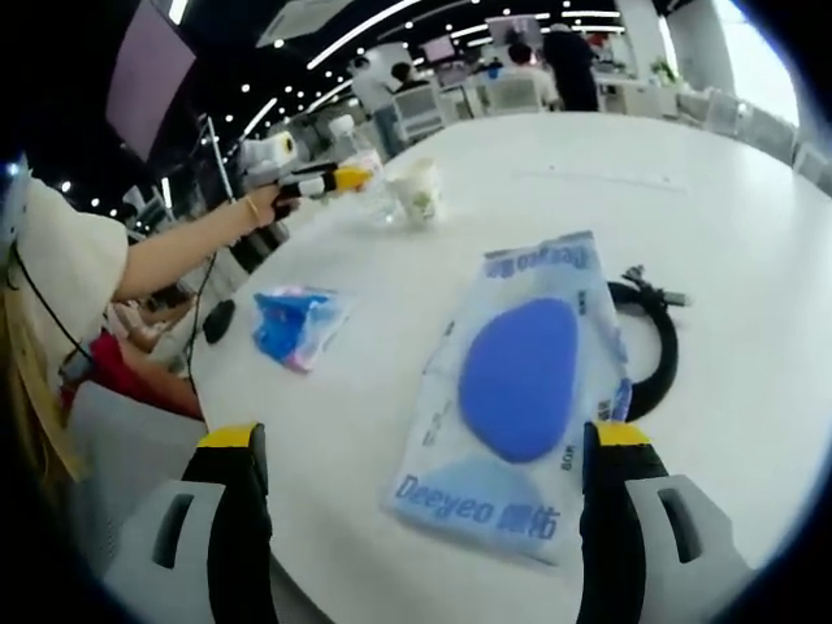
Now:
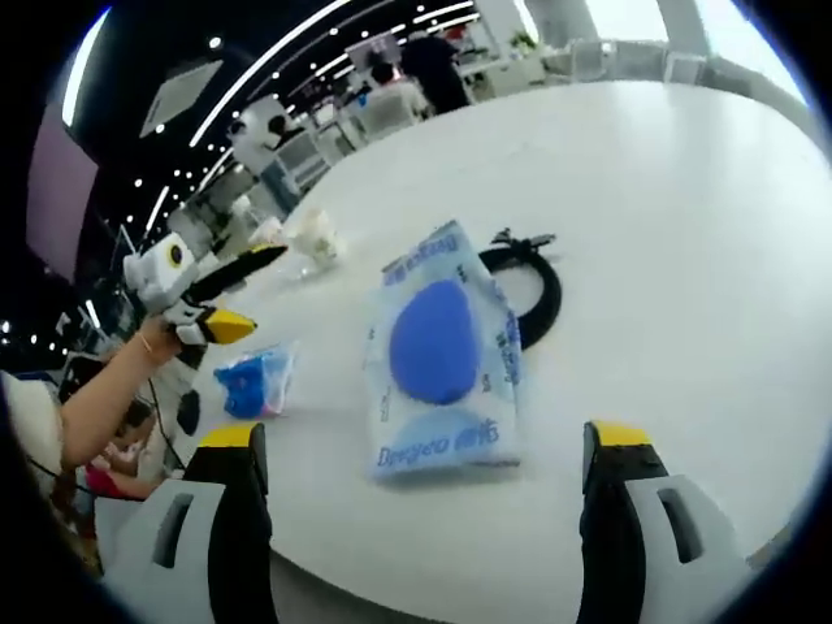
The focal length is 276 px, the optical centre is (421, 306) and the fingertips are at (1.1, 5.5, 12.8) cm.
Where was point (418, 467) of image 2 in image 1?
[447, 524]
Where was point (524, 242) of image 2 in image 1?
[658, 292]
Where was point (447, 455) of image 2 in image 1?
[487, 528]
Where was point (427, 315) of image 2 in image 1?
[524, 334]
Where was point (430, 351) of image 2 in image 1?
[514, 384]
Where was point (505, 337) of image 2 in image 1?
[609, 408]
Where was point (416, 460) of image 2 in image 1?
[447, 517]
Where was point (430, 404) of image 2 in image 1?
[490, 452]
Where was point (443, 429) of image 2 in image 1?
[492, 491]
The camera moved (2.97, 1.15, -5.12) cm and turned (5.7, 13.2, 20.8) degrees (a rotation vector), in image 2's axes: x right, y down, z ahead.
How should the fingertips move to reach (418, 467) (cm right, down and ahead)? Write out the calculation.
Same point in image 1: (447, 524)
Lens distortion: too large to triangulate
Depth by eye ≈ 14.9 cm
Right of the camera ≈ -0.2 cm
Down from the camera ≈ 9.9 cm
From the fingertips = (right, down, depth) − fingertips = (-0.2, 9.9, 14.9) − (1.1, 5.5, 12.8) = (-1.3, 4.4, 2.1) cm
Between the fingers? no
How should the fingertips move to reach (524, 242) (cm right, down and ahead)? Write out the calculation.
Same point in image 1: (658, 292)
Lens distortion: too large to triangulate
Depth by eye ≈ 23.8 cm
Right of the camera ≈ 9.5 cm
Down from the camera ≈ -5.9 cm
From the fingertips = (right, down, depth) − fingertips = (9.5, -5.9, 23.8) − (1.1, 5.5, 12.8) = (8.4, -11.4, 11.0) cm
Between the fingers? no
